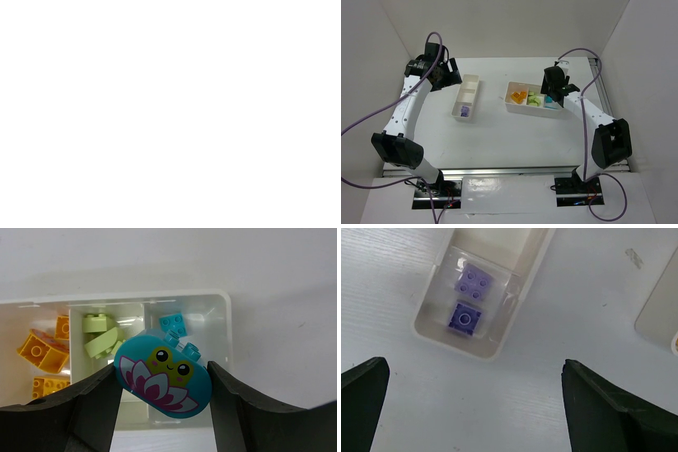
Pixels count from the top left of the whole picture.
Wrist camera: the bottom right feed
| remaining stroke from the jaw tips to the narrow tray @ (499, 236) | 23.4 cm |
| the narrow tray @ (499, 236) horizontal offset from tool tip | 2.3 cm right |
